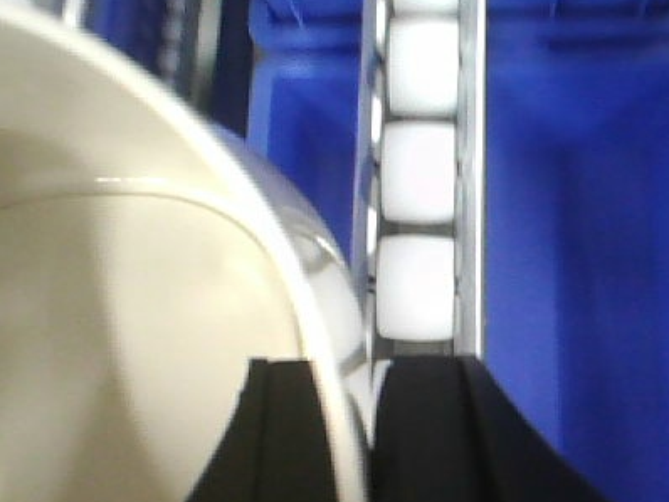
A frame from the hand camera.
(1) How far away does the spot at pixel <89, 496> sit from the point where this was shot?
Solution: Around 6.9 inches.
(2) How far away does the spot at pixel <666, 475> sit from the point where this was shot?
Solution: Around 26.2 inches.
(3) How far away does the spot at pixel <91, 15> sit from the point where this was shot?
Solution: Around 12.1 inches.
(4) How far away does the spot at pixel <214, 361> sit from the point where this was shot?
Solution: Around 6.7 inches.
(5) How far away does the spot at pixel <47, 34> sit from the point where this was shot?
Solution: Around 4.6 inches.
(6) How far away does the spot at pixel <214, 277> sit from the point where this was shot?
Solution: Around 6.7 inches.
